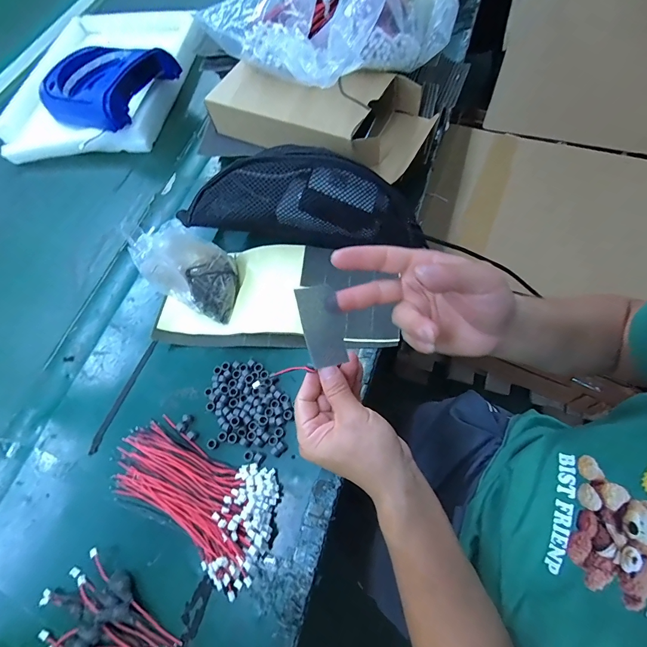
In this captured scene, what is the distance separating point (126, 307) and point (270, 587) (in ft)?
1.21

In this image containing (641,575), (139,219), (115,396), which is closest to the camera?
(641,575)

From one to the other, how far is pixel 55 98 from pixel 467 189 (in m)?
0.87

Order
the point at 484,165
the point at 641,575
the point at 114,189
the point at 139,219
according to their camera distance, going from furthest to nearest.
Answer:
the point at 484,165, the point at 114,189, the point at 139,219, the point at 641,575

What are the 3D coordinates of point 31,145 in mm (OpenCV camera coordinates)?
(-498, -304, 608)

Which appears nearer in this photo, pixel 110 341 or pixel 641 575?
pixel 641 575

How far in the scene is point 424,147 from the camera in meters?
0.48

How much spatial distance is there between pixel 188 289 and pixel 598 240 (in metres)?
1.04

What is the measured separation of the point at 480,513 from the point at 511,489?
46 millimetres

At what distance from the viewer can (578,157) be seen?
73.1 centimetres

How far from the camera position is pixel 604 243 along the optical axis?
3.083ft

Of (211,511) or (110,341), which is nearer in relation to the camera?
(211,511)

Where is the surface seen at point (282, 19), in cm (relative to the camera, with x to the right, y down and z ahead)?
(-5.0, -36.3, 42.7)

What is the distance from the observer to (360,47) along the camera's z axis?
13.48 inches

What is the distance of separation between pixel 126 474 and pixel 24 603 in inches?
5.47

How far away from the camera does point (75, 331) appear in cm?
47.2

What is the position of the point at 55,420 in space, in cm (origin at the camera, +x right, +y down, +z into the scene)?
(-31.7, 11.4, 42.1)

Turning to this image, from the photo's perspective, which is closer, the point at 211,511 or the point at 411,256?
the point at 411,256

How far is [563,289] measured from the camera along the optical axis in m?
1.12

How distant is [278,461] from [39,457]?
0.28 m

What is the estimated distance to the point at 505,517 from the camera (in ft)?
1.12

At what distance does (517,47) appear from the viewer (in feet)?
2.65

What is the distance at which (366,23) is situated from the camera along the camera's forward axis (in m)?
0.34
